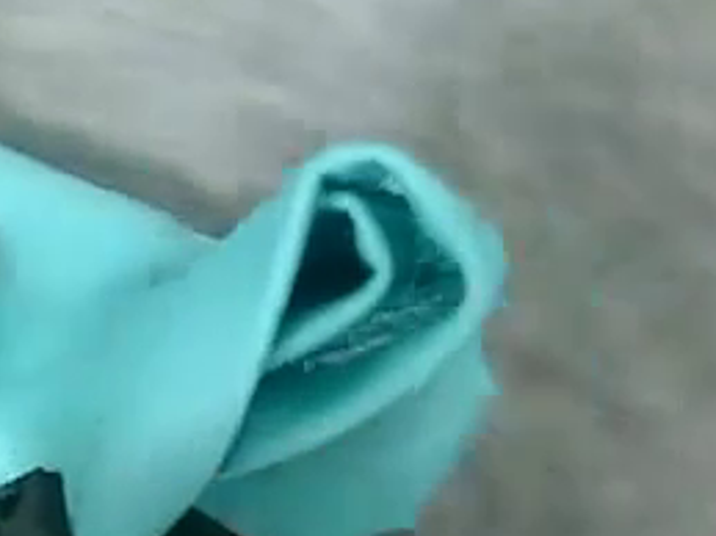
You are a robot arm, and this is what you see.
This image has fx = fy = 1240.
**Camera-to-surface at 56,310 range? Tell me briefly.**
0.148 metres.

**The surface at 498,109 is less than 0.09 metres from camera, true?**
no

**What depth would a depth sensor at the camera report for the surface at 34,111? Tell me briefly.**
About 0.157 metres from the camera.

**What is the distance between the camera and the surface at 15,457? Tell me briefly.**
It's about 0.147 metres away.

